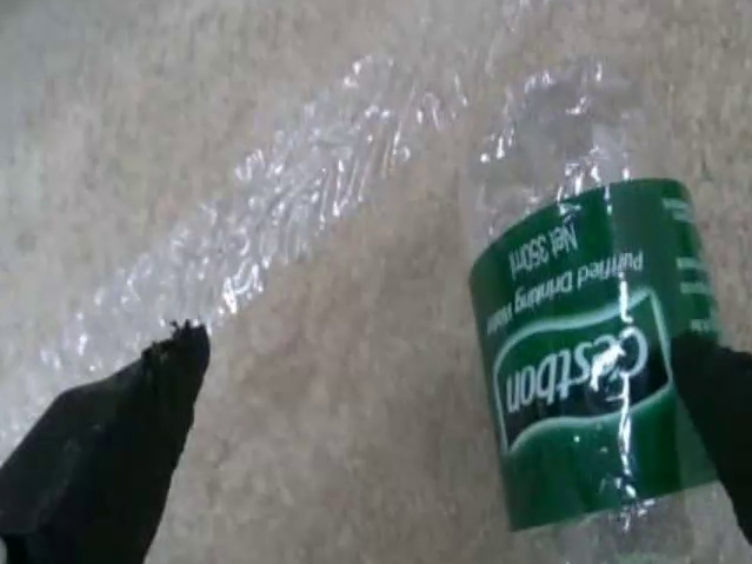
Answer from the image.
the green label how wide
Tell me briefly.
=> 5.2 cm wide.
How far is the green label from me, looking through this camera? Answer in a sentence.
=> The depth is 12.5 cm.
